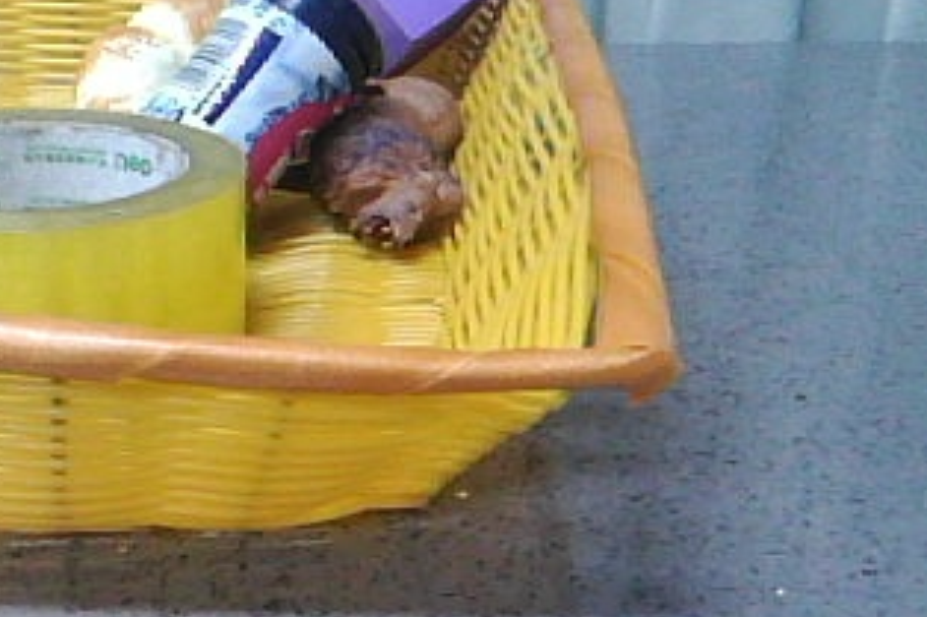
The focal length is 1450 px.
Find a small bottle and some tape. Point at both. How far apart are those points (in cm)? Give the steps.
Small bottle: at (293, 48), depth ≈ 42.9 cm
Tape: at (95, 216), depth ≈ 32.1 cm
Offset across the image ≈ 7.9 cm
Depth offset = 42.9 - 32.1 = 10.8 cm
Total distance = sqrt(offset across the image^2 + depth offset^2) = sqrt(7.9^2 + 10.8^2) = 13.4 cm
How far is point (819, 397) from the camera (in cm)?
36.4
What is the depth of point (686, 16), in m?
0.715
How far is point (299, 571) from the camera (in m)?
0.295
